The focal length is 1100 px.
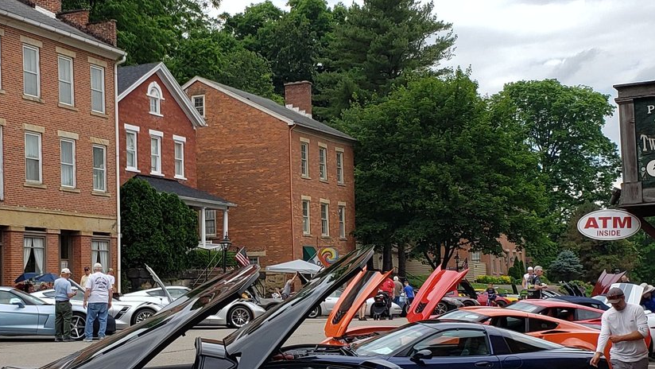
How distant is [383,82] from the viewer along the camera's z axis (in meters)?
76.6

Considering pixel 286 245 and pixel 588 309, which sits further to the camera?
pixel 286 245

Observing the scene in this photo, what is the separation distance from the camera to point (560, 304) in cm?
2113

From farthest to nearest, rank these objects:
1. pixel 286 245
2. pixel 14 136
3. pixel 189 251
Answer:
pixel 286 245
pixel 189 251
pixel 14 136

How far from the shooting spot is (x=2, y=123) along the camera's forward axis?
35112 millimetres

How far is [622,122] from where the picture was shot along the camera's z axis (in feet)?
38.3

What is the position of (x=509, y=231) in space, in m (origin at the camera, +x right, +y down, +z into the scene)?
(9.62, 2.56, 60.45)

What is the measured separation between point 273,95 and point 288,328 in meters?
70.1

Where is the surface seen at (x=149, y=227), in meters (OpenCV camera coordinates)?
(-6.91, 1.68, 42.45)

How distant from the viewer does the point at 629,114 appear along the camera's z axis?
38.2 feet

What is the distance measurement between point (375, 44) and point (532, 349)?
6447 cm

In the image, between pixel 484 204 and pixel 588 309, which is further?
pixel 484 204

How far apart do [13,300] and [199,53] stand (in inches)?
1862

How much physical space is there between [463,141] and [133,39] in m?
18.3

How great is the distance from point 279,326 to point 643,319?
567 centimetres

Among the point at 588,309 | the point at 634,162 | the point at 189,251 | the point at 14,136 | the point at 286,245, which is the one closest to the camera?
the point at 634,162

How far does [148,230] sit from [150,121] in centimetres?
672

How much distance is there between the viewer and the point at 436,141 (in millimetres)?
59481

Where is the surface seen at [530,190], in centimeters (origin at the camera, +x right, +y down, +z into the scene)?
(1083, 36, 6134)

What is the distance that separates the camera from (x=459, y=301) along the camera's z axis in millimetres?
30321

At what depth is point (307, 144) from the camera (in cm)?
5637

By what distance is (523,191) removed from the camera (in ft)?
200

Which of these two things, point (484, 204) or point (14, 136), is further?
point (484, 204)
